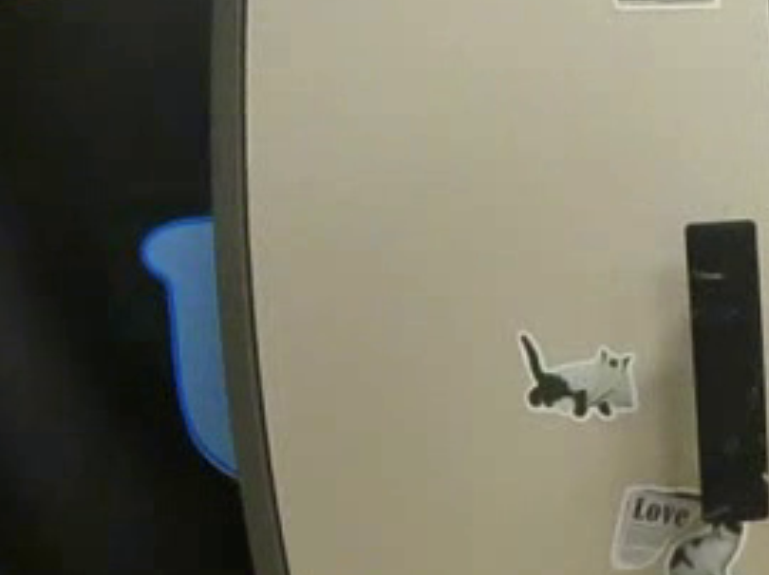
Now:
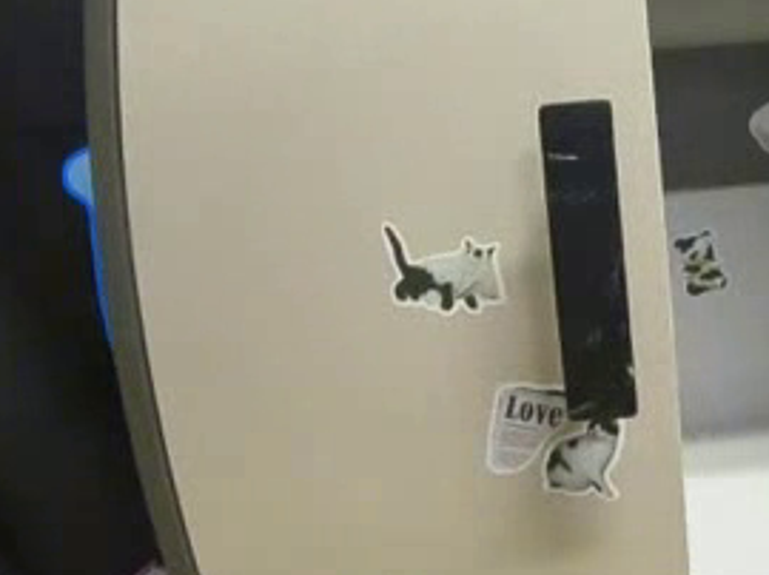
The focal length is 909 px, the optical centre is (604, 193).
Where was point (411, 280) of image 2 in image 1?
[545, 387]
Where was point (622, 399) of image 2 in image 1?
[754, 504]
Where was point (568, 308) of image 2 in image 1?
[707, 419]
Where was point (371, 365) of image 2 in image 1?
[498, 465]
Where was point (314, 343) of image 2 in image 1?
[441, 442]
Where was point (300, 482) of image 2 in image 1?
out of view
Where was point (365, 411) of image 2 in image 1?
[492, 510]
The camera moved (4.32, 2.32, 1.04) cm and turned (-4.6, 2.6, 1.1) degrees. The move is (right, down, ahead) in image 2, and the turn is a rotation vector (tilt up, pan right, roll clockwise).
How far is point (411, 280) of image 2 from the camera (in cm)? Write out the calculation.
In image 1: (545, 387)
Lens distortion: too large to triangulate
Depth ≈ 40.2 cm
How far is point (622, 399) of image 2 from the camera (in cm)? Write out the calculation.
In image 1: (754, 504)
Lens distortion: too large to triangulate
Depth ≈ 37.1 cm
